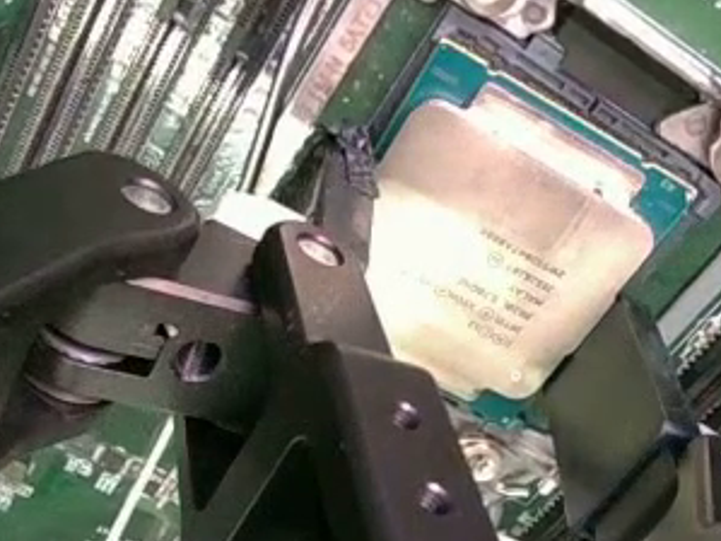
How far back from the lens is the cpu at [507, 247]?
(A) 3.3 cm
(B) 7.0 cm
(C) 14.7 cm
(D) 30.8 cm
C
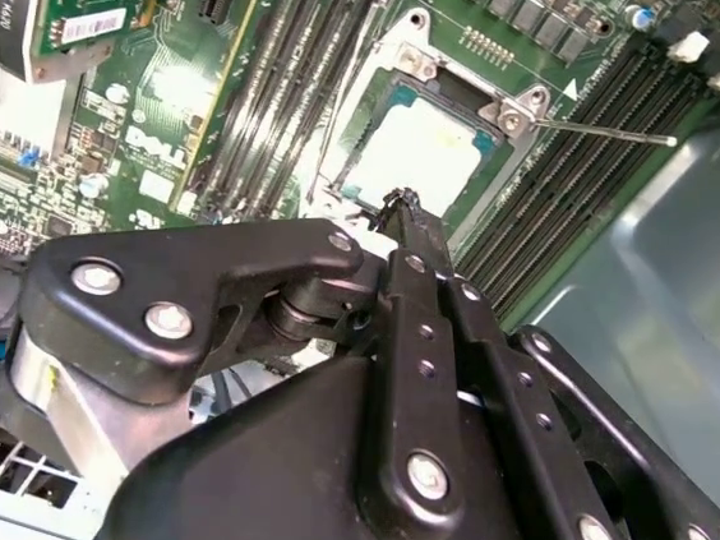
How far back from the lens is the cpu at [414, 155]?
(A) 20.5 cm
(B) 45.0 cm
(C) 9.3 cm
A
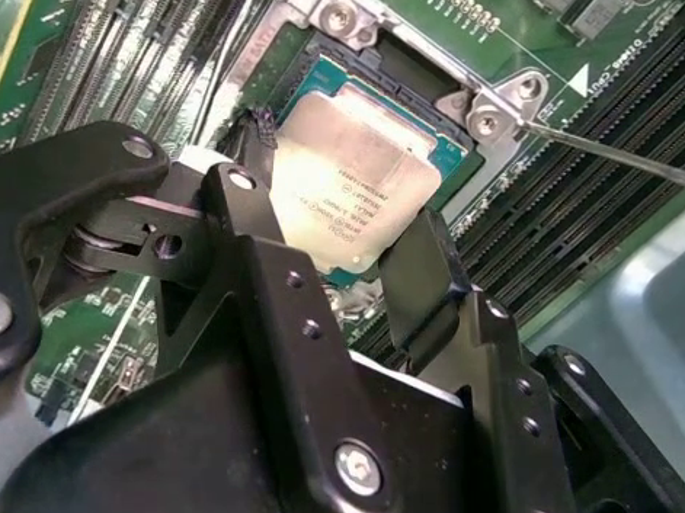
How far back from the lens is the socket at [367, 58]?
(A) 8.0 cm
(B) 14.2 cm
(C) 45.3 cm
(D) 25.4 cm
B
